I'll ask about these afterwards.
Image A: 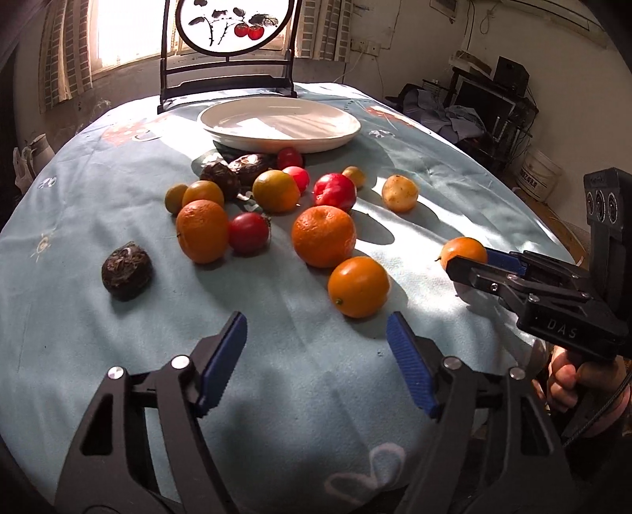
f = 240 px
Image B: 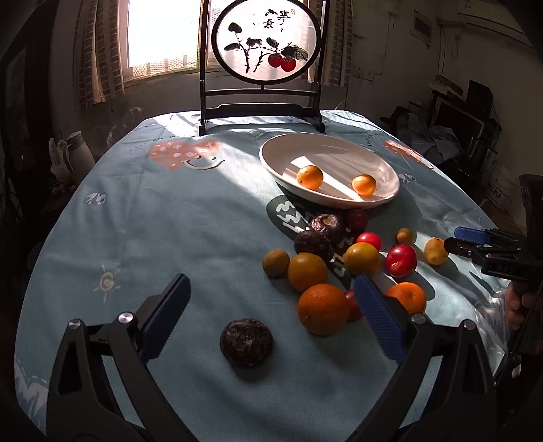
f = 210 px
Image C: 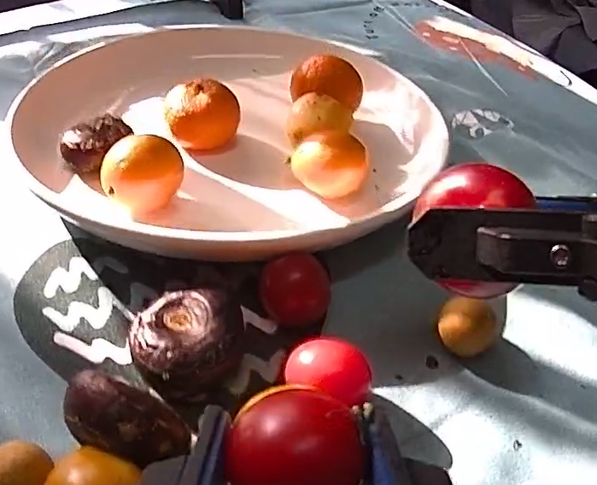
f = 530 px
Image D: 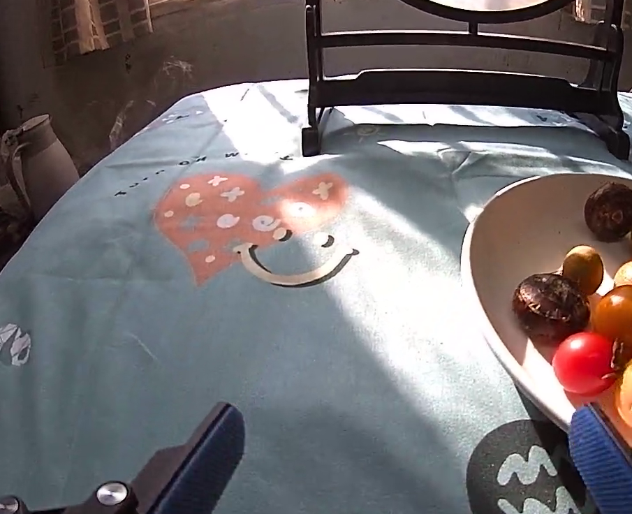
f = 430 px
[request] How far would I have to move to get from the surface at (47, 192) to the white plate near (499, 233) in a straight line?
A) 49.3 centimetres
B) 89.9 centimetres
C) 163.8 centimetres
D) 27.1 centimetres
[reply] B
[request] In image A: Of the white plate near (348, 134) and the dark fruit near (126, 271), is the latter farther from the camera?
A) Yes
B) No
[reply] B
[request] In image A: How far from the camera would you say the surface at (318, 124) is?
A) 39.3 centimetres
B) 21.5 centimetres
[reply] A
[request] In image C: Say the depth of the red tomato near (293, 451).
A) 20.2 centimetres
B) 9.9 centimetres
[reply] B
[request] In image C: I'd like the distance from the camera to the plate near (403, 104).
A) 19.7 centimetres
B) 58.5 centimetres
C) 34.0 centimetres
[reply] C
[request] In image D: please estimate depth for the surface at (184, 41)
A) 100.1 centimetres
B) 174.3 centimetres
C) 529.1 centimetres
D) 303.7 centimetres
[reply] A
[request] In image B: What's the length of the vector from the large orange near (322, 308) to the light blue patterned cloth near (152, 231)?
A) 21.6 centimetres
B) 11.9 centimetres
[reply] A
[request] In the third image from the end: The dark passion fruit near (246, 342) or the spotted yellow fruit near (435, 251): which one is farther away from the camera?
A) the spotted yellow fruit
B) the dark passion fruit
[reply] A
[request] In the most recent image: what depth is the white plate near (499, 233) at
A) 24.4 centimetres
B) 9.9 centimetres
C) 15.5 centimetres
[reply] A
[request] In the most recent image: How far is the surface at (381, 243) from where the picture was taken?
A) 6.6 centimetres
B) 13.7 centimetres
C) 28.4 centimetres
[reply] C
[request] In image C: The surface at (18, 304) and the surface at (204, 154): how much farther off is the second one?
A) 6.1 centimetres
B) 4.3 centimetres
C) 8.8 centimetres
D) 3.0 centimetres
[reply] C
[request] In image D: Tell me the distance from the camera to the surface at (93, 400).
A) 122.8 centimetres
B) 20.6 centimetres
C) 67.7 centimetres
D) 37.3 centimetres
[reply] B
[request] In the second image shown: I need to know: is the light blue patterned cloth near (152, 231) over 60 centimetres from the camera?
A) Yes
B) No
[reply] B
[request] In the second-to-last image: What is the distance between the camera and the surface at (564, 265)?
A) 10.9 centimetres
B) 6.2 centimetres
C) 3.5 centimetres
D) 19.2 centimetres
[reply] A
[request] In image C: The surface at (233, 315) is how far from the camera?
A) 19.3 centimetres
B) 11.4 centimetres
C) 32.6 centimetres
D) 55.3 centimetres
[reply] A
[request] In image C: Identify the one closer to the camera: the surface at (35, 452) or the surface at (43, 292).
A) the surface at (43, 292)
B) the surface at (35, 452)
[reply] B
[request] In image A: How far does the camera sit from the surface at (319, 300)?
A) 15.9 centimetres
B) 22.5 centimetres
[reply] A
